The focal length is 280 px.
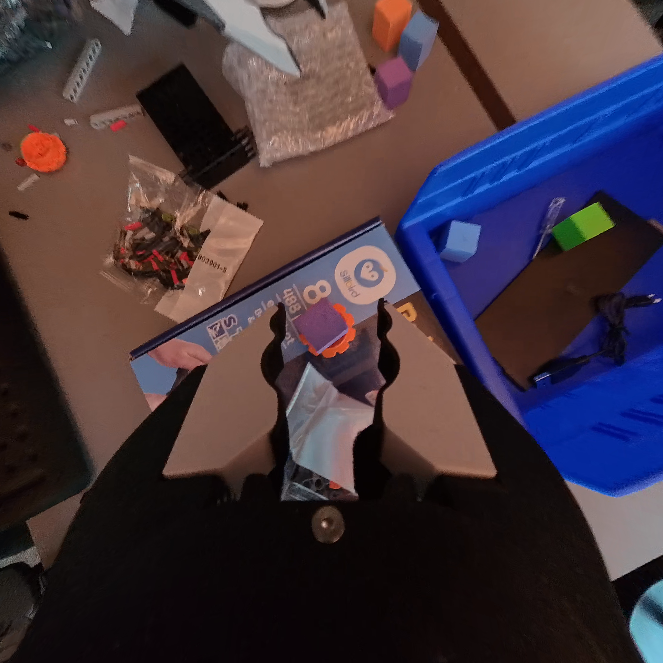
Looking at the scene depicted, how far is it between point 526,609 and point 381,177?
1.003ft

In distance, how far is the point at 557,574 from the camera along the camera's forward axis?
0.047 m

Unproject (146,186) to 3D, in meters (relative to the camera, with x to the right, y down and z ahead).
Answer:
(-0.177, -0.139, 0.267)

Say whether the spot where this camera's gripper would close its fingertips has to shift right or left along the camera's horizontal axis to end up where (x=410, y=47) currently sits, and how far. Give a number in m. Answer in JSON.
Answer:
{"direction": "right", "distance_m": 0.075}

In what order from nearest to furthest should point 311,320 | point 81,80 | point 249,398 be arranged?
point 249,398 → point 311,320 → point 81,80

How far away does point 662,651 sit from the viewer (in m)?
0.794

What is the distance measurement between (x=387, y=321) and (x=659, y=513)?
1.078 ft

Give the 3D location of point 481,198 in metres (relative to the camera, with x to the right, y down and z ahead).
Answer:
(0.126, -0.112, 0.234)

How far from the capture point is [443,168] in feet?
0.555

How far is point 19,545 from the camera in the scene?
48.1cm

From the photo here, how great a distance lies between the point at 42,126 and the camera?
29.8 cm

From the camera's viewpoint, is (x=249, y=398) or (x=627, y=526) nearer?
(x=249, y=398)

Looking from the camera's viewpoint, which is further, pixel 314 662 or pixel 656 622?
pixel 656 622

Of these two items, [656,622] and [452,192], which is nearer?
[452,192]

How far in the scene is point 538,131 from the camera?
0.178 meters

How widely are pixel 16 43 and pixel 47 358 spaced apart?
1.088 ft

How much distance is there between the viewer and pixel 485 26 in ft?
0.928

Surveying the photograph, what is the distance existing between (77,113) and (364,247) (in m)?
0.351

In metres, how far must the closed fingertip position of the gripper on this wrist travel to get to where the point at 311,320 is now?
0.023

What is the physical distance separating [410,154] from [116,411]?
0.383m

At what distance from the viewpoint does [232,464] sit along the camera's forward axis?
63 millimetres

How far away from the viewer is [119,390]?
10.69 inches

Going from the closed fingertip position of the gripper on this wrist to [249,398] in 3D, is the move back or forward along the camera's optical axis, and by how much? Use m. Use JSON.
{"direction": "back", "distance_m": 0.073}

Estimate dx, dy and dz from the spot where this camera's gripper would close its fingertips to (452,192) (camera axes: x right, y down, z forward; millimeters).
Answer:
(88, -87, 51)

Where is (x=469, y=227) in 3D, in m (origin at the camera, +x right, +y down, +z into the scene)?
(0.119, -0.089, 0.240)

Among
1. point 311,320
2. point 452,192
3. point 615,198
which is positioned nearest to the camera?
point 311,320

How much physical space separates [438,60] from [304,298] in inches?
11.42
